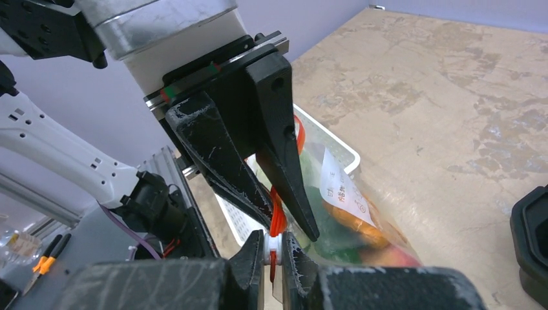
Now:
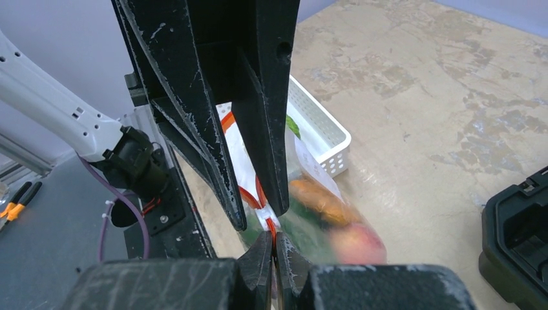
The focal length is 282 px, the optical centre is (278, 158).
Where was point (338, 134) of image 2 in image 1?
[348, 156]
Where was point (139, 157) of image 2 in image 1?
[156, 200]
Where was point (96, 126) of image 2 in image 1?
[113, 174]
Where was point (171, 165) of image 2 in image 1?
[189, 205]
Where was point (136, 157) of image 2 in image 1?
[153, 200]
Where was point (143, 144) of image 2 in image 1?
[159, 187]
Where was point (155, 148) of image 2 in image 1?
[172, 190]
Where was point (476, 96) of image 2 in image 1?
[487, 101]
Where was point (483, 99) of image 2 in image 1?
[494, 103]
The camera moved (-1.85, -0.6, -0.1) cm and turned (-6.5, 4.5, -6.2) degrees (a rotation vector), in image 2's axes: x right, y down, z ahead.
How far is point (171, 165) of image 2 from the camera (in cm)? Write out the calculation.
In image 1: (189, 205)
Lens distortion: small
Corrected for the turn = (189, 205) rotated by (6.5, -4.5, 6.2) degrees = (162, 162)
Parallax in x = 162 − 171 = -9 px, too small to triangulate
Depth by eye ≈ 58.5 cm
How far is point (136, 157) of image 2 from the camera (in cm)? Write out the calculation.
In image 1: (153, 200)
Lens distortion: small
Corrected for the turn = (153, 200) rotated by (6.5, -4.5, 6.2) degrees = (124, 153)
Parallax in x = 124 − 136 = -12 px
Pixels from centre = 124 − 278 = -154 px
Depth = (focal length × move right − pixels from centre × move ahead) ÷ parallax = (282 × (-1.85) − (-154) × (-0.1)) ÷ (-12) = (-521.7 − 15.4) ÷ (-12) = -537.1 ÷ (-12) = 44.8 cm
